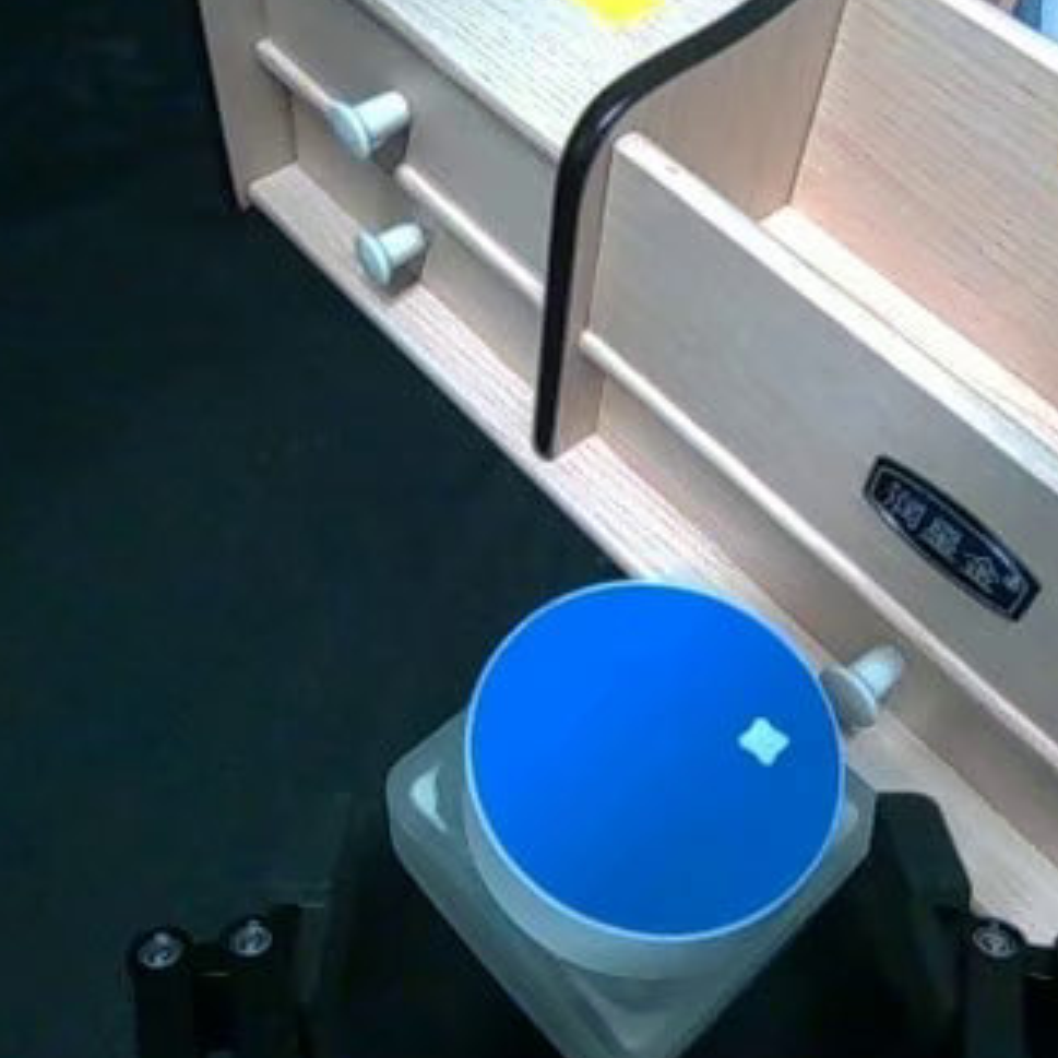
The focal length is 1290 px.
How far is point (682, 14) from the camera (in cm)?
24.0
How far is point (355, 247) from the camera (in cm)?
28.4
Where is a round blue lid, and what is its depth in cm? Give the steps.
Pixel: (650, 738)
Edge pixels: (466, 759), (840, 759)
Size in pixels = 840 - 466 = 374 px
Physical size: about 5.2 cm
Distance from the camera = focal length * physical size / size in pixels = 1290 * 5.2 / 374 = 17.9 cm
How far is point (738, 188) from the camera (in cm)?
24.6
